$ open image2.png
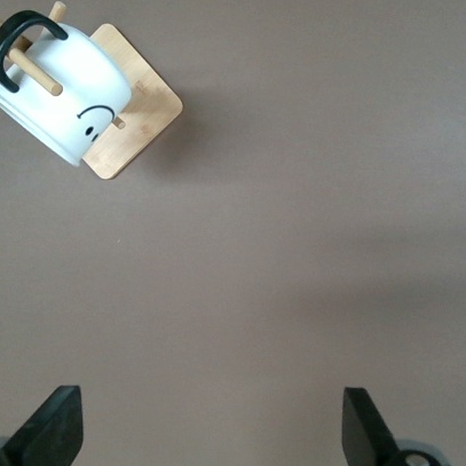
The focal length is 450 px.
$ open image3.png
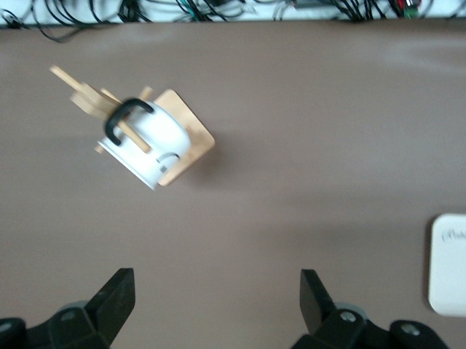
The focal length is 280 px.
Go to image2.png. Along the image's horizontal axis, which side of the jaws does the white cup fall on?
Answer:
left
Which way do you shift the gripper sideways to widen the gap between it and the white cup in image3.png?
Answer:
right
